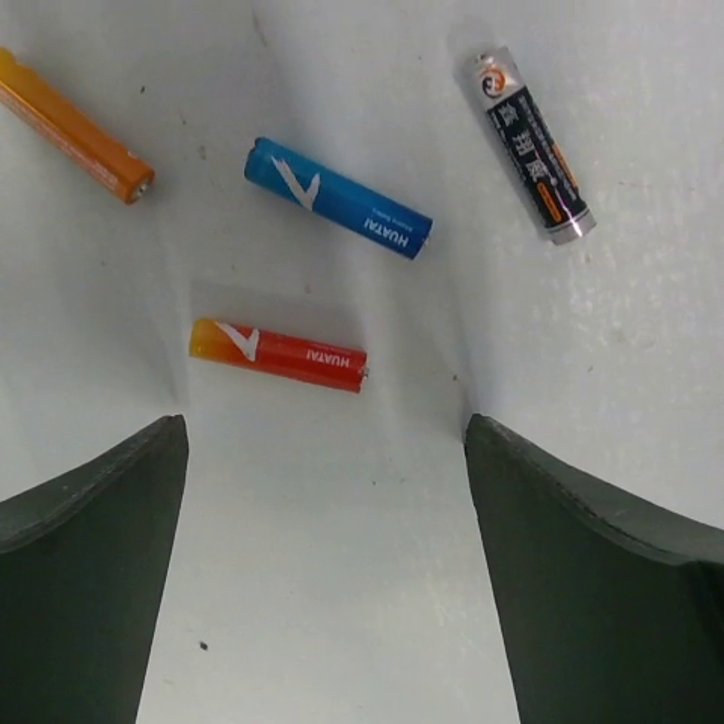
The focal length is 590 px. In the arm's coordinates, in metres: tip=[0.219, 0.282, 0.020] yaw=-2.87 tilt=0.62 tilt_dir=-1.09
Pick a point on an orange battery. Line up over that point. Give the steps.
Orange battery: at (17, 86)
Spot straight below the gripper: (329, 424)
Offset right in the image ≈ -0.066 m
Offset up in the image ≈ 0.082 m
Image right, in the arm's axes = (cos(yaw), sin(yaw)) = (cos(-2.87), sin(-2.87)) = (-0.963, -0.268)
Image up, in the arm's axes = (-sin(yaw), cos(yaw)) = (0.268, -0.963)
Move = offset right × image right + offset up × image up = -0.066 × (-0.963, -0.268) + 0.082 × (0.268, -0.963) = (0.086, -0.061) m
Target = tip + move = (0.219, 0.282) + (0.086, -0.061) = (0.305, 0.221) m
Length of the move = √(0.086² + (-0.061)²) = 0.105 m
Already lined up (within 0.02 m)? 0.105 ≥ 0.02, so no
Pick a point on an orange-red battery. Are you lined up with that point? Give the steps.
Orange-red battery: at (239, 346)
Spot straight below the gripper: (329, 424)
Offset right in the image ≈ -0.021 m
Offset up in the image ≈ 0.022 m
Image right, in the arm's axes = (cos(yaw), sin(yaw)) = (cos(-2.87), sin(-2.87)) = (-0.963, -0.268)
Image up, in the arm's axes = (-sin(yaw), cos(yaw)) = (0.268, -0.963)
Move = offset right × image right + offset up × image up = -0.021 × (-0.963, -0.268) + 0.022 × (0.268, -0.963) = (0.026, -0.016) m
Target = tip + move = (0.219, 0.282) + (0.026, -0.016) = (0.245, 0.266) m
Length of the move = √(0.026² + (-0.016)²) = 0.031 m
Lined up (within 0.02 m)? 0.031 ≥ 0.02, so no
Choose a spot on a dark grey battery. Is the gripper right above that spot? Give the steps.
Dark grey battery: at (500, 89)
Spot straight below the gripper: (329, 424)
Offset right in the image ≈ 0.037 m
Offset up in the image ≈ 0.078 m
Image right, in the arm's axes = (cos(yaw), sin(yaw)) = (cos(-2.87), sin(-2.87)) = (-0.963, -0.268)
Image up, in the arm's axes = (-sin(yaw), cos(yaw)) = (0.268, -0.963)
Move = offset right × image right + offset up × image up = 0.037 × (-0.963, -0.268) + 0.078 × (0.268, -0.963) = (-0.015, -0.085) m
Target = tip + move = (0.219, 0.282) + (-0.015, -0.085) = (0.204, 0.197) m
Length of the move = √((-0.015)² + (-0.085)²) = 0.086 m
Lined up (within 0.02 m)? 0.086 ≥ 0.02, so no
